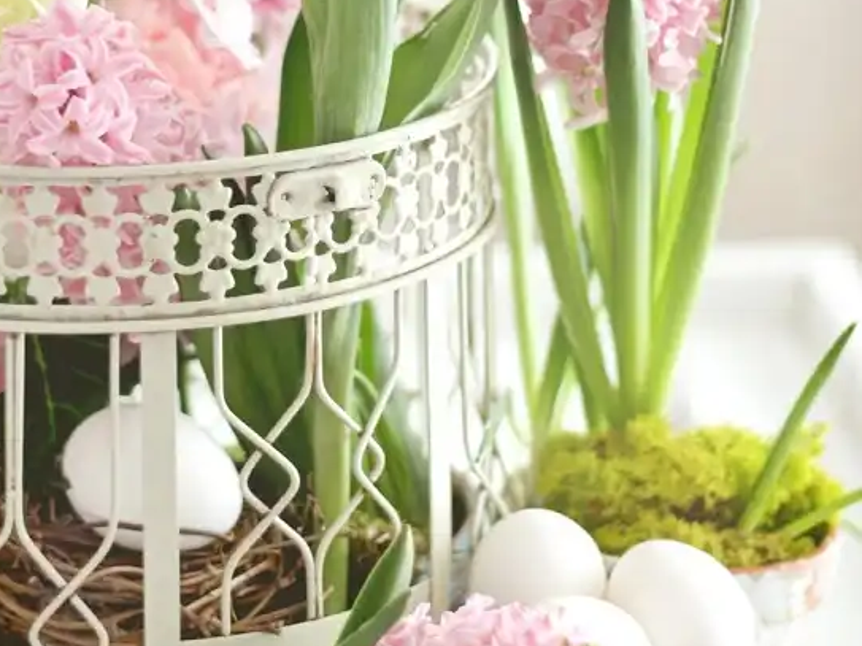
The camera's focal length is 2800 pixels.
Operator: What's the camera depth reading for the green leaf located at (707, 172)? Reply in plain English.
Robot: I'd say 95.3 cm.
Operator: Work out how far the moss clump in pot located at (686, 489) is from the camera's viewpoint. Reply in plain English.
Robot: I'd estimate 95.6 cm.
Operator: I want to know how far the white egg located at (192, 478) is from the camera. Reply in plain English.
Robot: It's roughly 84.5 cm from the lens.
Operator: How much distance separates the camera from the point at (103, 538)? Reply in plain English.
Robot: It's 84.6 cm away.
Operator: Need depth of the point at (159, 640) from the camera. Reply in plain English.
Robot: I'd estimate 83.5 cm.
